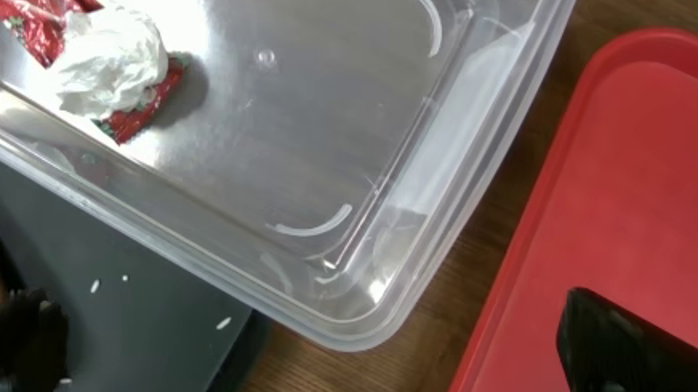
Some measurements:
Along the gripper's axis, how far is the black tray near column 119, row 308 ahead of the jaws? Give it in centimeters. Answer in a sentence.
In the pointing direction, the distance still to close between the jaws and the black tray near column 119, row 308 is 11.9 cm.

is the black tray near column 119, row 308 left of the jaws
Yes or no?
Yes.

